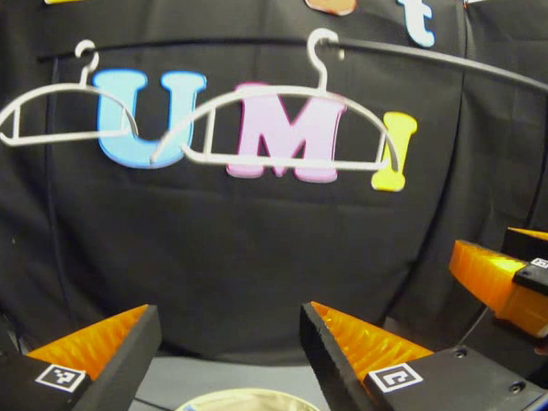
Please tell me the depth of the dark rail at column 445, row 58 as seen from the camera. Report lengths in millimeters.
270 mm.
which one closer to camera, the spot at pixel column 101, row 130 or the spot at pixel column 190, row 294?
The spot at pixel column 101, row 130.
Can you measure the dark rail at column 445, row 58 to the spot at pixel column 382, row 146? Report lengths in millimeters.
651 mm.
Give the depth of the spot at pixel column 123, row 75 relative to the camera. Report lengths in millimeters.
667 mm.
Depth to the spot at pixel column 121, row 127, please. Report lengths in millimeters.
713 mm.
